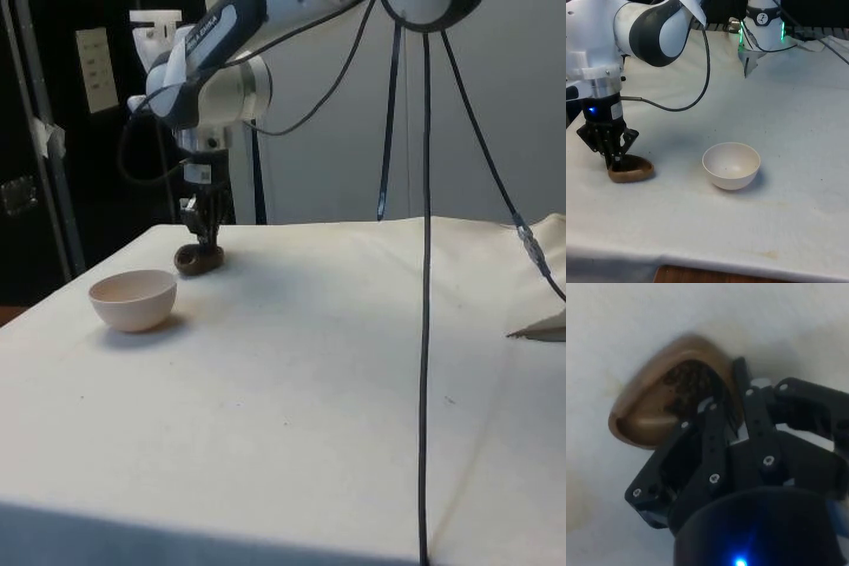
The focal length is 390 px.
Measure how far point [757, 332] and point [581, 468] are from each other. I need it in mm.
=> about 180 millimetres
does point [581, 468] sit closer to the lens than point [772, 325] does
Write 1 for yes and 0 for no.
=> 0
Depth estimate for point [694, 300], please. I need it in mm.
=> about 240 millimetres
